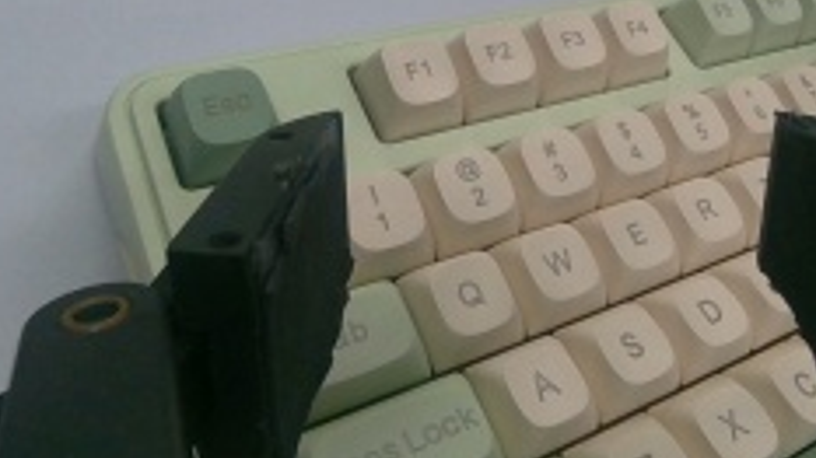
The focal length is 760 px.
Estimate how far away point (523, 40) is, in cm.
16.3
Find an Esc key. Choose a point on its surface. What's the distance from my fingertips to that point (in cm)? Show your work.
Where the fingertips would meet: pixel (547, 171), depth ≈ 11.2 cm
Esc key: pixel (215, 117), depth ≈ 13.1 cm
Forward = object depth - fingertip depth = 13.1 - 11.2 = 1.9 cm
Right of the fingertips ≈ -5.6 cm
Down from the fingertips ≈ -0.9 cm
Straight-line distance = √(forward² + right² + down²) = √(1.9² + (-5.6)² + (-0.9)²) = 6.0 cm
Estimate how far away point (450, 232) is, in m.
0.136
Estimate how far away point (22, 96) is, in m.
0.170
